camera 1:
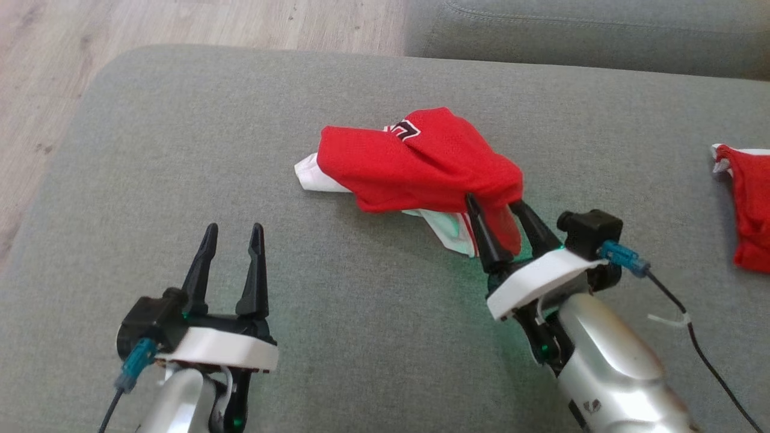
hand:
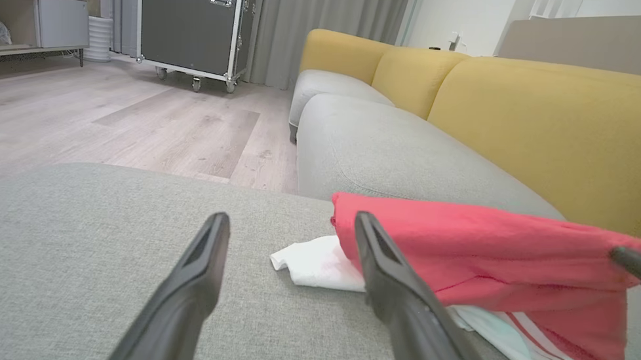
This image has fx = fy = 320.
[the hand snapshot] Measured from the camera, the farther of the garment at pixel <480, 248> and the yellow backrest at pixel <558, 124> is the yellow backrest.
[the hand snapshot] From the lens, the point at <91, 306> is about 186 mm away.
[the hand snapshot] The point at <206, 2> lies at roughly 2191 mm from the camera.
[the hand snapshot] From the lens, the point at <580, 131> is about 828 mm away.
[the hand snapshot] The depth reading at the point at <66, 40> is 2046 mm.
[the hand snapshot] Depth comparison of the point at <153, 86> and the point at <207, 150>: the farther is the point at <153, 86>.
